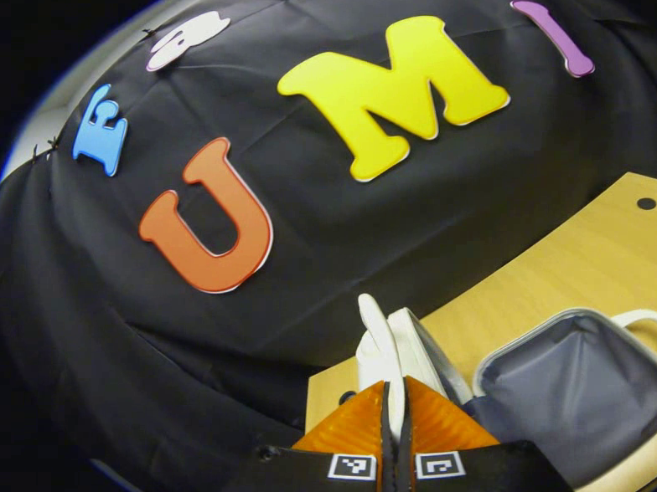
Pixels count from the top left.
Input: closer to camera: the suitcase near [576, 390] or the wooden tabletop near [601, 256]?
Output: suitcase
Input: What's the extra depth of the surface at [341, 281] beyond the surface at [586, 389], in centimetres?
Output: 35.2
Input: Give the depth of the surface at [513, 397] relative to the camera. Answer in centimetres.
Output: 24.2
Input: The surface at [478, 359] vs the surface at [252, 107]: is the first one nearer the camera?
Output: yes
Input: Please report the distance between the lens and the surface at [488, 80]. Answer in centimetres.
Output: 34.7
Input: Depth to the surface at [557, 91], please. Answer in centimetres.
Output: 31.3
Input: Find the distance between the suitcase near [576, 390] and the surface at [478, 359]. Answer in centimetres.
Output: 19.2
